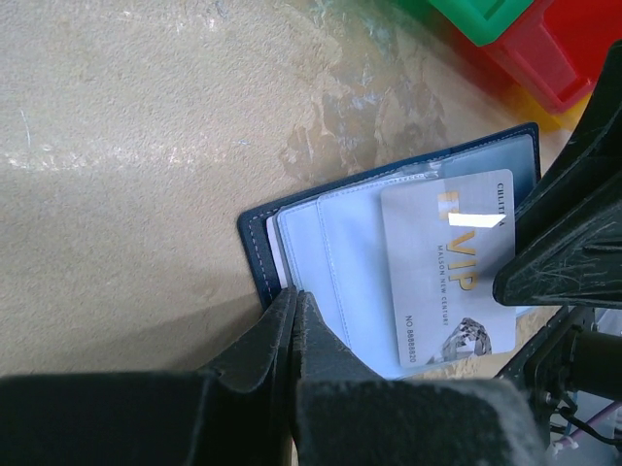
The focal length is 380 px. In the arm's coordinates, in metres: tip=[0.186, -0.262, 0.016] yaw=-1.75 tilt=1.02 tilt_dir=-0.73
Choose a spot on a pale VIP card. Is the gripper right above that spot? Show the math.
Pale VIP card: pixel (448, 227)
Going straight down, the gripper lands at: (284, 295)
Gap right in the picture ~ 0.051 m
Gap up in the picture ~ 0.028 m
Picture right, in the arm's axes = (cos(yaw), sin(yaw)) = (cos(-1.75), sin(-1.75)) = (-0.178, -0.984)
Picture up, in the arm's axes = (-sin(yaw), cos(yaw)) = (0.984, -0.178)
Move = gap right * picture right + gap up * picture up = 0.051 * (-0.178, -0.984) + 0.028 * (0.984, -0.178) = (0.018, -0.055) m
New position = tip + move = (0.186, -0.262) + (0.018, -0.055) = (0.204, -0.317) m
Length of the move = sqrt(0.018**2 + (-0.055)**2) = 0.058 m
Lined up (within 0.02 m)? 0.058 >= 0.02, so no
